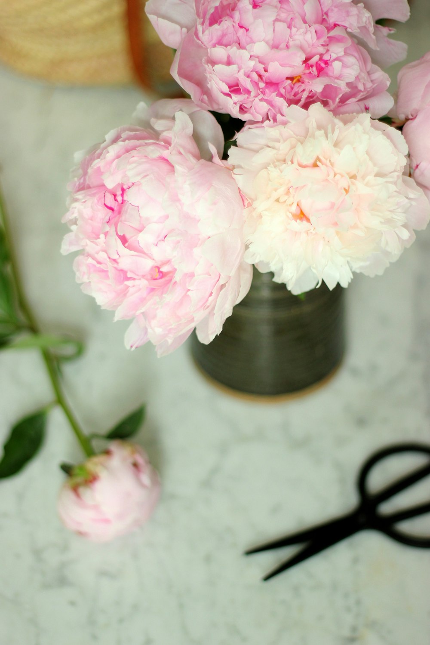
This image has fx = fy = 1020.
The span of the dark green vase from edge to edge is 103 millimetres.
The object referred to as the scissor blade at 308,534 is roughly 75 millimetres long.
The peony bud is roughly 66 millimetres across.
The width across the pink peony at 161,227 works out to 124 millimetres.
